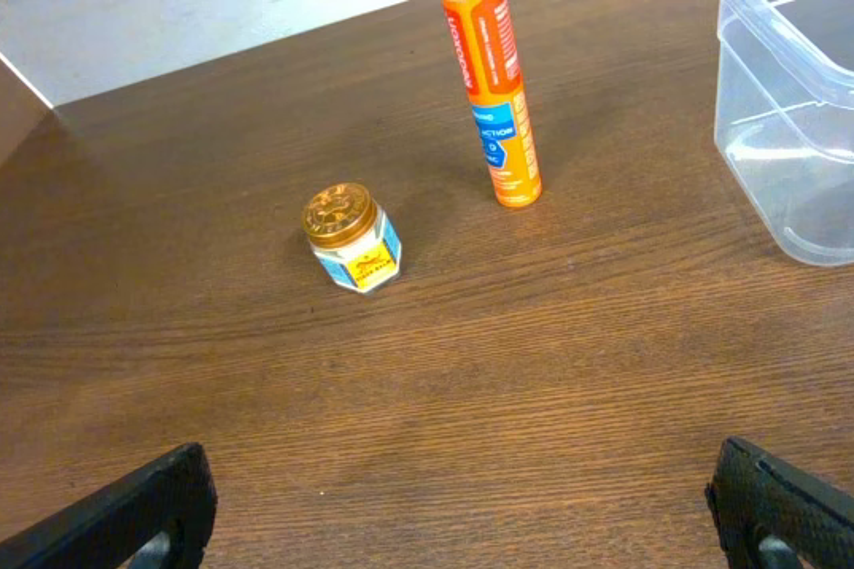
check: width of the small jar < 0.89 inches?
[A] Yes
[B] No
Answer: [B] No
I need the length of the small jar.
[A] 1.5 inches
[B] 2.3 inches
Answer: [B] 2.3 inches
